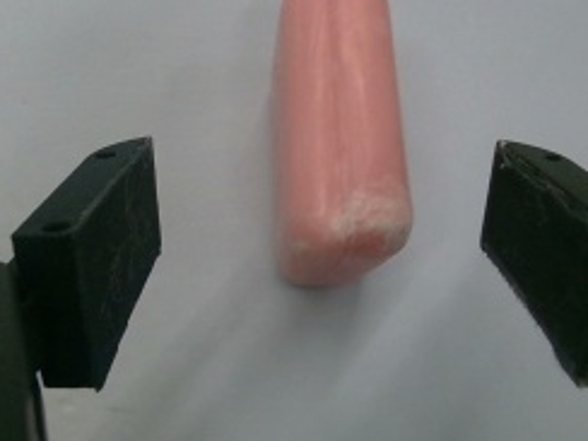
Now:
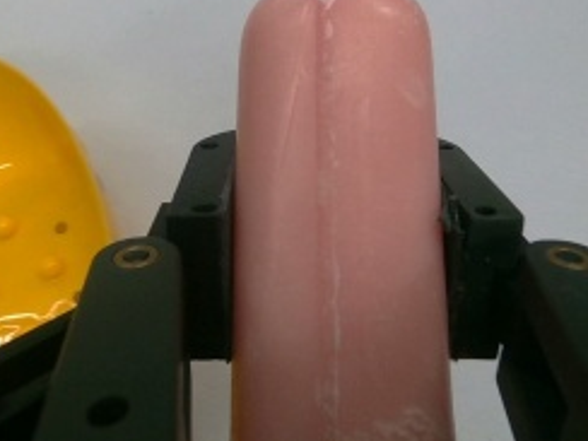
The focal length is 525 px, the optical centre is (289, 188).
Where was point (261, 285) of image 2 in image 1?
moved
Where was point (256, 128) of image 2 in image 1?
moved
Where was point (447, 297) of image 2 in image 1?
on the gripper
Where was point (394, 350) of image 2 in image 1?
moved
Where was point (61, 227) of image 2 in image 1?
out of view
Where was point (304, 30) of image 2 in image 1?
moved
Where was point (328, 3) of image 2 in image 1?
moved
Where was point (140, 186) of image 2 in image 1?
out of view
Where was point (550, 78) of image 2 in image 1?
out of view
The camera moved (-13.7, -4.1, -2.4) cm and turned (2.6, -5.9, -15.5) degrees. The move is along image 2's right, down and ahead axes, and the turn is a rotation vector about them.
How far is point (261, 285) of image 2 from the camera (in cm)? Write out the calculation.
Same point in image 1: it moved, so can't triangulate
Depth by eye ~ 7.9 cm
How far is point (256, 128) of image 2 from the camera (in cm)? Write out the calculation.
Same point in image 1: it moved, so can't triangulate
Depth by eye ~ 8.6 cm
